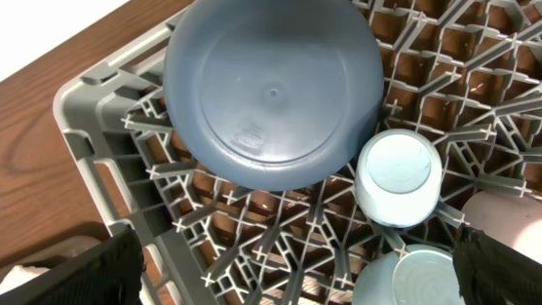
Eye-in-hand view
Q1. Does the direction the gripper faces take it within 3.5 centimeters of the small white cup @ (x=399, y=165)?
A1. no

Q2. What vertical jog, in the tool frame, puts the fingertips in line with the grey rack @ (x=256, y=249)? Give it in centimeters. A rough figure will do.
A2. 16 centimeters down

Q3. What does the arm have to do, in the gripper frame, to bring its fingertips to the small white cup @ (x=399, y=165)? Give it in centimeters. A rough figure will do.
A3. 8 centimeters to the right, 4 centimeters down, 13 centimeters forward

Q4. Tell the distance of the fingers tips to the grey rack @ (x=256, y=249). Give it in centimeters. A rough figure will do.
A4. 24 centimeters

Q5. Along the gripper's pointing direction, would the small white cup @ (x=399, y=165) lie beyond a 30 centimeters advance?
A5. no

